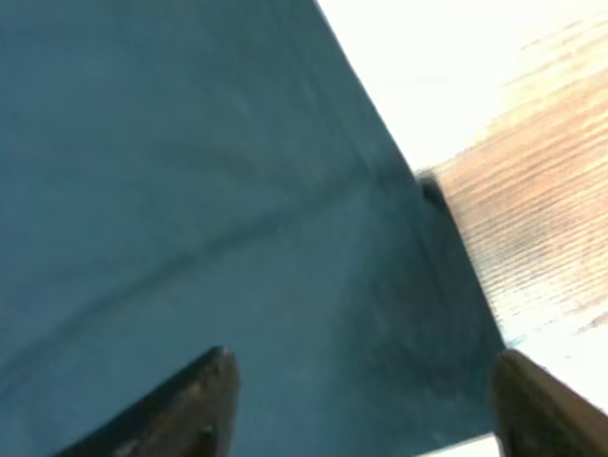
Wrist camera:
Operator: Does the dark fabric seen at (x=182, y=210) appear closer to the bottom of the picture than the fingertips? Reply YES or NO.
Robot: NO.
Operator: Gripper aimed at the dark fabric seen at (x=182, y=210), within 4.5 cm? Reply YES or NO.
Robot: NO
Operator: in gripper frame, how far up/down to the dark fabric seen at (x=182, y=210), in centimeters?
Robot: Shift 2.3 cm down.
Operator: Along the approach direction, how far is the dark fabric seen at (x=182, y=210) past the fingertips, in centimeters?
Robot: Still 13.2 cm.
